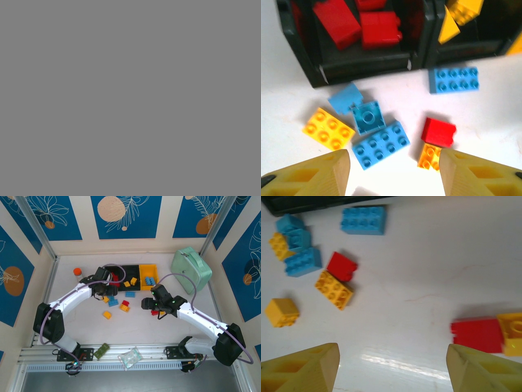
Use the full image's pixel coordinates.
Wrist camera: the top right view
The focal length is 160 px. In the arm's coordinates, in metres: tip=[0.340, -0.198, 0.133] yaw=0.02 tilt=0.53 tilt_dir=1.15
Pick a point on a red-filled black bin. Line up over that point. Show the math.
Red-filled black bin: at (363, 67)
Where the gripper would land: (374, 130)
Error right in the picture ≈ -0.014 m
Error up in the picture ≈ 0.068 m
Picture right, in the arm's axes = (cos(yaw), sin(yaw)) = (cos(0.02), sin(0.02)) = (1.000, 0.020)
Picture up, in the arm's axes = (-sin(yaw), cos(yaw)) = (-0.020, 1.000)
Move = error right × picture right + error up × picture up = -0.014 × (1.000, 0.020) + 0.068 × (-0.020, 1.000) = (-0.015, 0.068) m
New position = tip + move = (0.340, -0.198) + (-0.015, 0.068) = (0.325, -0.130) m
Distance to move = √((-0.015)² + 0.068²) = 0.070 m
Lined up before moving (within 0.02 m)? 0.070 ≥ 0.02, so no
